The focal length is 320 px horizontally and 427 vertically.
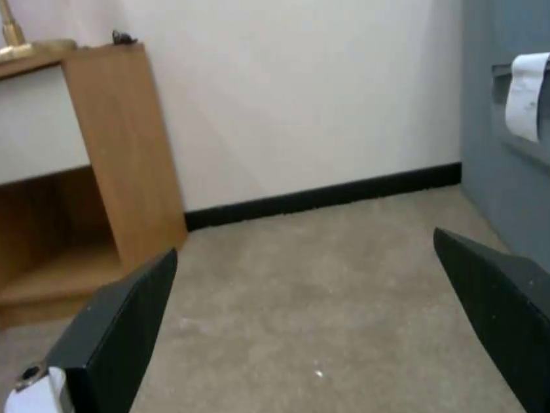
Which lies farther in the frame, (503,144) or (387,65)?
(387,65)

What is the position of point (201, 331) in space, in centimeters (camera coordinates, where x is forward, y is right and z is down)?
(64.7, -14.7, 18.8)

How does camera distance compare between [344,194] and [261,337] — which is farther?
[344,194]

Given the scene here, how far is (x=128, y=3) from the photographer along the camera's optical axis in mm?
861

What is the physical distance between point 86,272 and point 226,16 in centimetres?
60.1

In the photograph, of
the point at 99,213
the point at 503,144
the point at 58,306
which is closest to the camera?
the point at 503,144

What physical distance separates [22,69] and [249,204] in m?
0.577

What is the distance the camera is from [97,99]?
0.671 meters

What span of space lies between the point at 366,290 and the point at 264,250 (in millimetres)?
295

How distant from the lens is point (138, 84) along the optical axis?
2.694ft

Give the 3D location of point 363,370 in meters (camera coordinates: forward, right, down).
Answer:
(0.496, 0.138, 0.191)

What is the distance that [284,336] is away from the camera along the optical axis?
589 mm

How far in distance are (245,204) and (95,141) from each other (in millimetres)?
439

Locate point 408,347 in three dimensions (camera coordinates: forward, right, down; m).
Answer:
(0.513, 0.216, 0.170)

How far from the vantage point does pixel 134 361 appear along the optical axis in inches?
3.73

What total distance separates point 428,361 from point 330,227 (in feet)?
1.363

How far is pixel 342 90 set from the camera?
0.866 metres

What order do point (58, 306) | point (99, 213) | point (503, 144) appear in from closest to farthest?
1. point (503, 144)
2. point (58, 306)
3. point (99, 213)

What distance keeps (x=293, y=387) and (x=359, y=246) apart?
0.348 m

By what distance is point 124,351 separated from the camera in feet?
0.295

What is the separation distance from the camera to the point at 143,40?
884 millimetres

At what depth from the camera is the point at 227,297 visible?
0.719 metres
